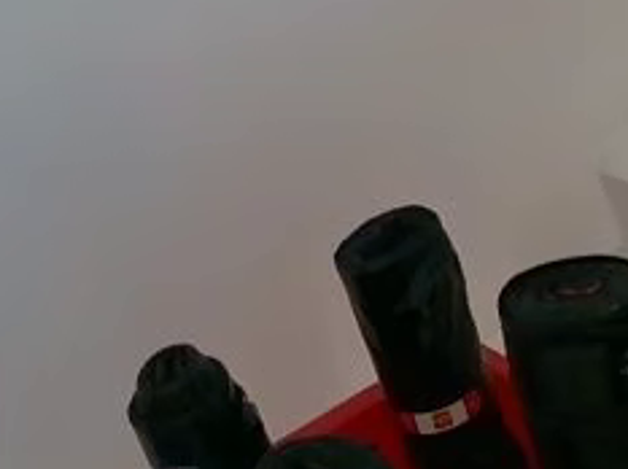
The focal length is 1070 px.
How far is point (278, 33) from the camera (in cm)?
53.4
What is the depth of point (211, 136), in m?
0.527
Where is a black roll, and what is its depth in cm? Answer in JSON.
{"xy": [400, 268], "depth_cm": 39.1}
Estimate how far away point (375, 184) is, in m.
0.577
